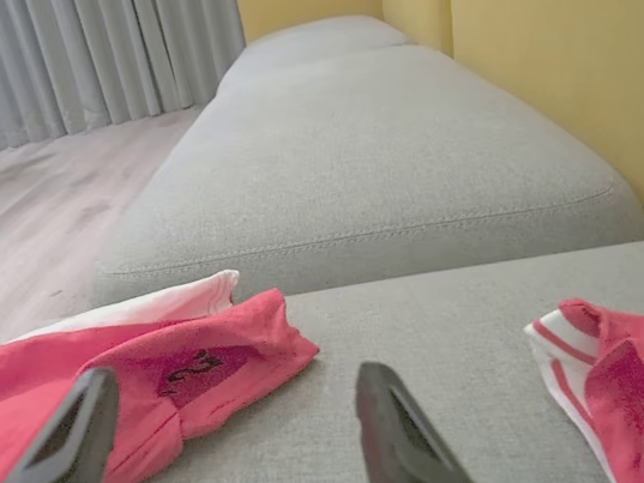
Prompt: Need depth of the spot at pixel column 100, row 0 from the camera.
Response: 3.34 metres

Prompt: Which is more close to camera, the spot at pixel column 469, row 10 or the spot at pixel column 83, row 179?
Response: The spot at pixel column 469, row 10

Prompt: Straight-line distance, the spot at pixel column 469, row 10 to the spot at pixel column 68, row 154?
Response: 2.32 metres

Prompt: which one is more distant the spot at pixel column 280, row 260 or the spot at pixel column 7, row 273
Response: The spot at pixel column 7, row 273

